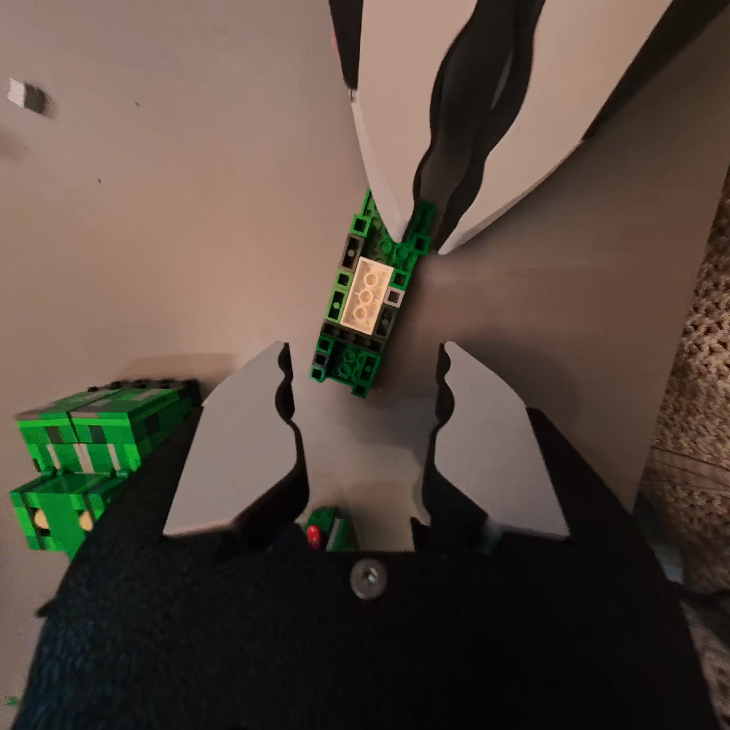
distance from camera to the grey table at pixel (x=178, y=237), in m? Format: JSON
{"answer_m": 0.167}

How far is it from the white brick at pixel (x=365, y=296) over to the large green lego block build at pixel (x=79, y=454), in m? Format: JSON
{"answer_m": 0.162}

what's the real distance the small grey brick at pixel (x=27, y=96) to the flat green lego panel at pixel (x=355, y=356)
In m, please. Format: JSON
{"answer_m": 0.211}

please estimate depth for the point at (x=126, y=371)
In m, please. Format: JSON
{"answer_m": 0.194}

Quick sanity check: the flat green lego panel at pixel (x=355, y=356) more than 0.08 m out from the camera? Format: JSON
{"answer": true}

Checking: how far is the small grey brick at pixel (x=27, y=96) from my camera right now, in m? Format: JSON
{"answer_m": 0.155}

